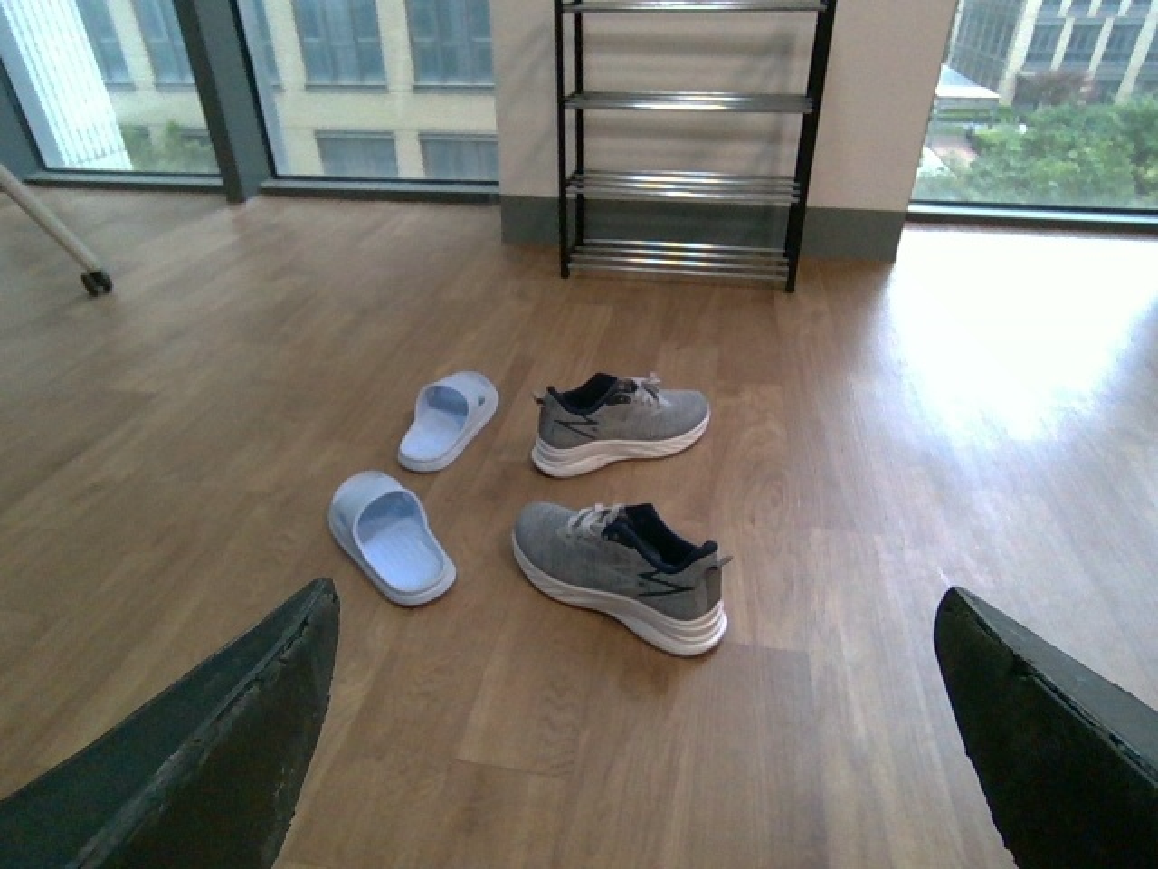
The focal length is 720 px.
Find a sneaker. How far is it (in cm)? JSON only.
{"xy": [617, 562], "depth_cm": 75.1}
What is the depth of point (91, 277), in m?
1.616
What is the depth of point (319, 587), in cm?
9.6
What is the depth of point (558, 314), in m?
1.478
